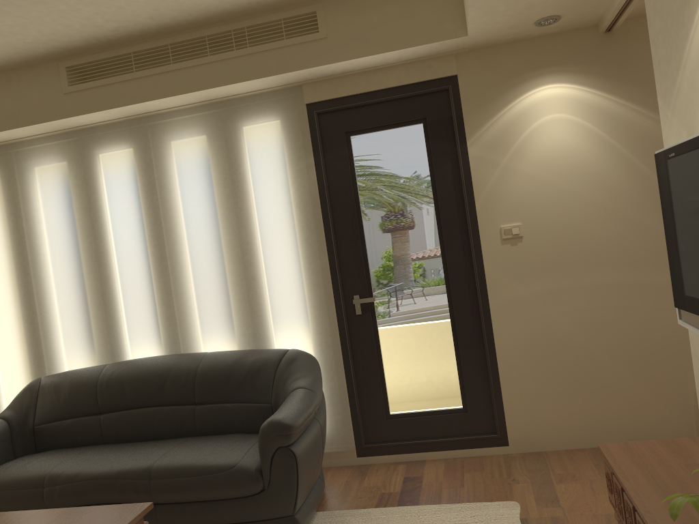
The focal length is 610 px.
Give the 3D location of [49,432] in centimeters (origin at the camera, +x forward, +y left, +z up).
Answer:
(401, 199, -113)

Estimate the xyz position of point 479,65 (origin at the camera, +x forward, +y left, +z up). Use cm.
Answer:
(384, -83, 125)

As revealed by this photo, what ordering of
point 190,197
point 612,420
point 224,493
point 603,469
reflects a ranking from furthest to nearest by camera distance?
point 190,197 → point 612,420 → point 603,469 → point 224,493

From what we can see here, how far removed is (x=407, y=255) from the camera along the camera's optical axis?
4040 millimetres

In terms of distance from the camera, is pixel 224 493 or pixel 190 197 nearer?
pixel 224 493

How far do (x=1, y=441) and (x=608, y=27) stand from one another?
15.0 feet

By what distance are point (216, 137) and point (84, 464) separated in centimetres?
222

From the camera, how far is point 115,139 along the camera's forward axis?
14.2ft

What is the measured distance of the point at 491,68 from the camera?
3.83 m

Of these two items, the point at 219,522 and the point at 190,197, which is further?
the point at 190,197

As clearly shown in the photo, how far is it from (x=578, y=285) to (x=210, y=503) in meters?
2.52

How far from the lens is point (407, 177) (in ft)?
13.2

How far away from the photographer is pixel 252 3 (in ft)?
11.9

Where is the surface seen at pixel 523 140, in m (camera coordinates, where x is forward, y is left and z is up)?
(3.81, -1.10, 0.76)

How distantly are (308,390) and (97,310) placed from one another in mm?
1831

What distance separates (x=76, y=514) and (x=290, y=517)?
40.6 inches

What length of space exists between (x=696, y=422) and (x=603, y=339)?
0.74m

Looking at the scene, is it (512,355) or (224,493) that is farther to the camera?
(512,355)

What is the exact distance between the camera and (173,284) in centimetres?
429

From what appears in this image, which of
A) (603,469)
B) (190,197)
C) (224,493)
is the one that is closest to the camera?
(224,493)

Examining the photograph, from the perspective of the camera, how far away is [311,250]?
161 inches

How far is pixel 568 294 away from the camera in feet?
12.5

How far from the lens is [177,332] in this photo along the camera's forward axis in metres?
4.29
